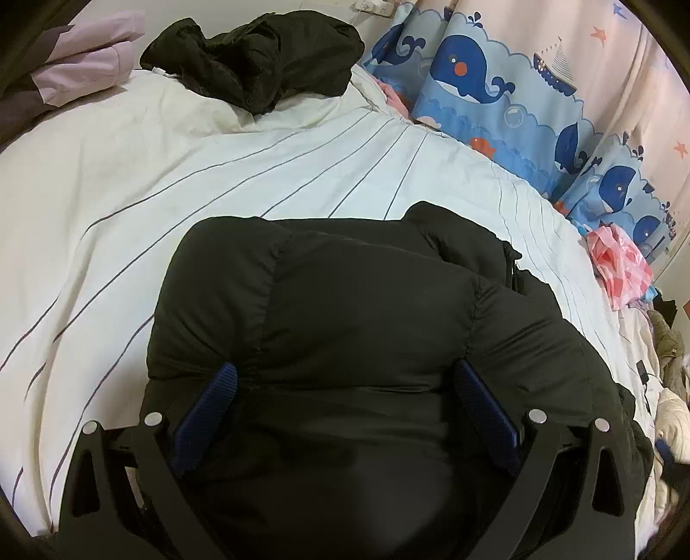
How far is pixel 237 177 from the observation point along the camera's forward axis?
277mm

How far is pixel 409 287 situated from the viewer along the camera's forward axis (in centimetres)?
11.5

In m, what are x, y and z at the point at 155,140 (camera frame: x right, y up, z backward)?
(-0.220, 0.171, -0.209)

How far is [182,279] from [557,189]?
1.191 metres

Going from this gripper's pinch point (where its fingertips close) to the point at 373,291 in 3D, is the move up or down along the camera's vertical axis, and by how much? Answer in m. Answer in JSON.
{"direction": "up", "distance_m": 0.034}

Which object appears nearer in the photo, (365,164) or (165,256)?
(165,256)

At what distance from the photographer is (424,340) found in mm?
112

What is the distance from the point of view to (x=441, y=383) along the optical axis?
0.114 metres

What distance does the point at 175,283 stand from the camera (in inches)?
4.29

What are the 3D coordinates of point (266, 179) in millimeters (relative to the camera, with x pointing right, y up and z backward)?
(-99, 135, -298)

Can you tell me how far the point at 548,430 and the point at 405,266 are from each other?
0.091m

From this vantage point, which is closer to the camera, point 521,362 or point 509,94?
point 521,362

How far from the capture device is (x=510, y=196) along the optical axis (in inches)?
22.87

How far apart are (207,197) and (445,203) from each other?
380 mm

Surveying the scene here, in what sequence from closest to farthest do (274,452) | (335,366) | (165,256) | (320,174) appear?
(274,452) → (335,366) → (165,256) → (320,174)

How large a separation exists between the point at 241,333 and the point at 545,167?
1117mm

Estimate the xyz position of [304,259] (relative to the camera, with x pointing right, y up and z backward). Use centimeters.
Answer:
(-1.9, 1.3, -11.7)

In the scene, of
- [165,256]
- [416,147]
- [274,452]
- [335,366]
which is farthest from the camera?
[416,147]

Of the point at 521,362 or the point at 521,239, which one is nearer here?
the point at 521,362

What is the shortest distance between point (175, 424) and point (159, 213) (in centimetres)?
20.9

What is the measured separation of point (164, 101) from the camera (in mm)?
208

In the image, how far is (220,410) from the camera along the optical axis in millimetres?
86

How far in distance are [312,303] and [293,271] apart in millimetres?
17

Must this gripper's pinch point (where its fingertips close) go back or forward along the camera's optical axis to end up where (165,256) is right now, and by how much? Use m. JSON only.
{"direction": "forward", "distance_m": 0.040}

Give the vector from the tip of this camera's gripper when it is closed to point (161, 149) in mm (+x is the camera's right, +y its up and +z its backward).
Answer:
(-216, 197, -91)

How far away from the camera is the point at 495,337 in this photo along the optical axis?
119 millimetres

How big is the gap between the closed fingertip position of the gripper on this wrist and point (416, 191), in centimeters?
37.8
